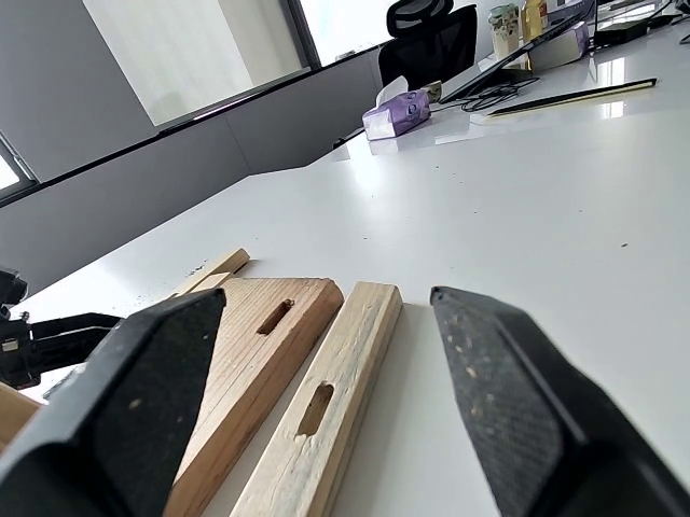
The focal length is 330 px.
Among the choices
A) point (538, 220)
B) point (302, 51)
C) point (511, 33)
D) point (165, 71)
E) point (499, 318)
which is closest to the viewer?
point (499, 318)

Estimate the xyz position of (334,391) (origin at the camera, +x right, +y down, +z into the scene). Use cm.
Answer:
(-0.1, 5.9, 16.9)

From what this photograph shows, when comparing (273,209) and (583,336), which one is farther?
(273,209)

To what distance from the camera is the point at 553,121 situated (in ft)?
1.426

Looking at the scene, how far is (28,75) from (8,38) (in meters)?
0.126

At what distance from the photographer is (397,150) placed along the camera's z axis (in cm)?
61.3

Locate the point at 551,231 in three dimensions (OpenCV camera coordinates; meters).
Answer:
(0.161, -0.035, 0.246)

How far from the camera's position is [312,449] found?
0.149m

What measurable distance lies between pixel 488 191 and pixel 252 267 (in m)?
0.277

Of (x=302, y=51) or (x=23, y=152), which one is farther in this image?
(x=302, y=51)

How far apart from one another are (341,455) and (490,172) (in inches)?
13.62

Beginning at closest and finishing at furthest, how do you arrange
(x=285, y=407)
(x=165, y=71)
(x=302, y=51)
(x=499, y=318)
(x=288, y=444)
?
(x=499, y=318), (x=288, y=444), (x=285, y=407), (x=165, y=71), (x=302, y=51)

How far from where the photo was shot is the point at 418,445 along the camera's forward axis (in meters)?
0.151

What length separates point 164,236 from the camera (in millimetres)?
715

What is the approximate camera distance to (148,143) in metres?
1.333

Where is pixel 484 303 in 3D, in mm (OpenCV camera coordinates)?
(35, 6, 78)

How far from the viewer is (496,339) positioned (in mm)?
67

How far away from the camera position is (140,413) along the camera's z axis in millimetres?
65

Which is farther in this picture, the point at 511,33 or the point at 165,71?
the point at 165,71

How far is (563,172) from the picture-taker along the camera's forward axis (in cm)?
31.2

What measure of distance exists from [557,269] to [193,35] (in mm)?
1867

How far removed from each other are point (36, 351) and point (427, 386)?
1.059 ft

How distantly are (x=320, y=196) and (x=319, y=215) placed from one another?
0.303 feet
